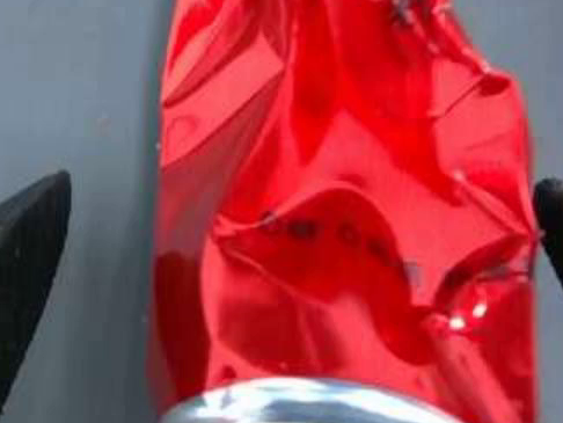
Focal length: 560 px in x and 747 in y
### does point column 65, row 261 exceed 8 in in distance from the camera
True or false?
False

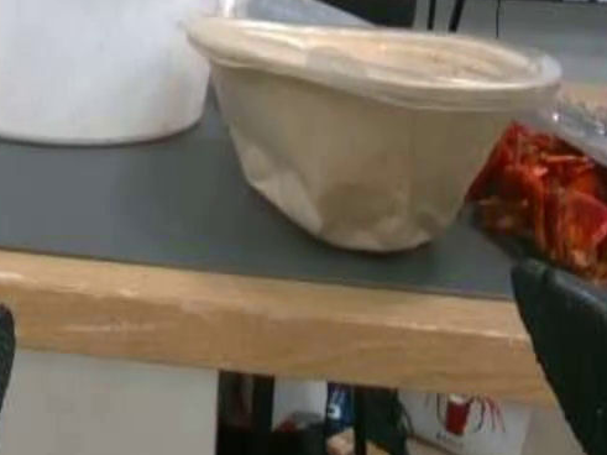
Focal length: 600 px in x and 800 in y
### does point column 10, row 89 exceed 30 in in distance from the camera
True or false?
False

